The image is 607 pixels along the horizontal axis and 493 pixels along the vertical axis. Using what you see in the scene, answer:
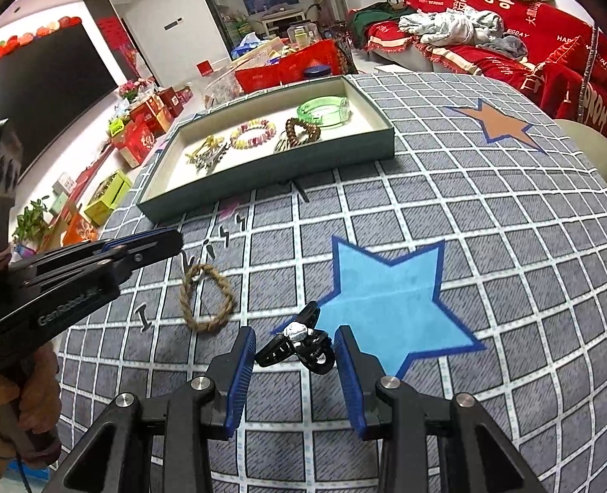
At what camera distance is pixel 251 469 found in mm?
113

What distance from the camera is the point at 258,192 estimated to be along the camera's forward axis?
26.2cm

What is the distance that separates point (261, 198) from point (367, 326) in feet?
0.531

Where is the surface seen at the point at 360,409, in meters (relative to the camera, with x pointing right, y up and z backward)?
(0.017, -0.048, -0.065)

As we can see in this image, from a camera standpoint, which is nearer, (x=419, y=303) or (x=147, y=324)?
(x=419, y=303)

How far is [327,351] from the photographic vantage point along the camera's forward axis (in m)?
0.113

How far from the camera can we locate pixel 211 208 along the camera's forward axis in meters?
0.268

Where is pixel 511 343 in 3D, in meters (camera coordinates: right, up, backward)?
(0.139, -0.060, -0.122)

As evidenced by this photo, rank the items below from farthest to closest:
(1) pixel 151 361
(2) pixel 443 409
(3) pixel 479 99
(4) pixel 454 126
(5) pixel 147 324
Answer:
(3) pixel 479 99 → (4) pixel 454 126 → (5) pixel 147 324 → (1) pixel 151 361 → (2) pixel 443 409

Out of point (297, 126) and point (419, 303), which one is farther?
point (297, 126)

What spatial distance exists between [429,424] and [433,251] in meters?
0.141

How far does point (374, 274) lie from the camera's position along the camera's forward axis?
0.178 meters

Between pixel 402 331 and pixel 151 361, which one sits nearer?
pixel 402 331

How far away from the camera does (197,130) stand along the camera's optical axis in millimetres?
388

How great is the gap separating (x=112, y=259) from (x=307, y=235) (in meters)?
0.146

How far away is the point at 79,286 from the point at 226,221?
17.5cm

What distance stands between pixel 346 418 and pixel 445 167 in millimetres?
238

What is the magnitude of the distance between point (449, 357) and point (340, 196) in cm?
16.0

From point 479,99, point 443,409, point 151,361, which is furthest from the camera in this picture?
point 479,99

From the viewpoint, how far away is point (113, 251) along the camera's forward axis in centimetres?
11.5

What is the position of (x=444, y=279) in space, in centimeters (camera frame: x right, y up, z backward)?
(9.9, -2.1, -16.2)

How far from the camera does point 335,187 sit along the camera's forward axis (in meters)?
0.238

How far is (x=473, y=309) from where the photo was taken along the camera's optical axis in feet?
0.474
